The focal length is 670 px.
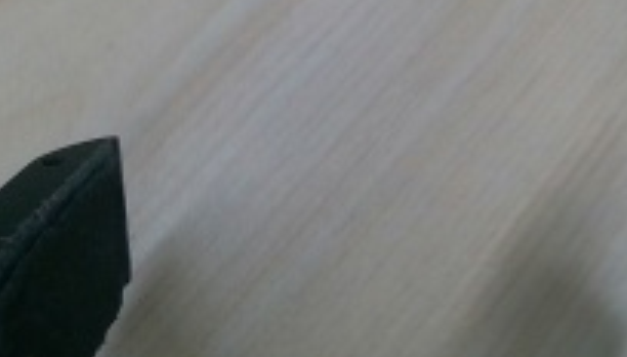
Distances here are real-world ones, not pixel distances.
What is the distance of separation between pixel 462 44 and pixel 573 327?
56 millimetres

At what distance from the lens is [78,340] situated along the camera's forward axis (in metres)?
0.080

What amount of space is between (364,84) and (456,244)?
34 mm

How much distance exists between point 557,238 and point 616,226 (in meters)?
0.011

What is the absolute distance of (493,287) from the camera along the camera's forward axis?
0.112 meters

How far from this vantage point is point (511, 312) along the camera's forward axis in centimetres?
11.1

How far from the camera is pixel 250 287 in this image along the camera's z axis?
4.40 inches

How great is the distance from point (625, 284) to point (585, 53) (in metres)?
0.045

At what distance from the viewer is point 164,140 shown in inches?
4.76

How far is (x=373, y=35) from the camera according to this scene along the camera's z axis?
129 mm

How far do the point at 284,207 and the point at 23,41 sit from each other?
61 mm

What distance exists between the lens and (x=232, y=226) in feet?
0.379

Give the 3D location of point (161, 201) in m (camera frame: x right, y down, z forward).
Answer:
(-0.026, 0.004, 0.117)

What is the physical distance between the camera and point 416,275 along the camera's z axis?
11.3cm

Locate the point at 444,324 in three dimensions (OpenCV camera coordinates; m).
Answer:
(0.021, 0.024, 0.110)

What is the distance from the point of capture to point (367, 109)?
0.123 m

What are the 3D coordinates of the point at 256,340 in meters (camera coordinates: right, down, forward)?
(-0.009, 0.026, 0.109)

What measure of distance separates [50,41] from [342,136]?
0.195 feet
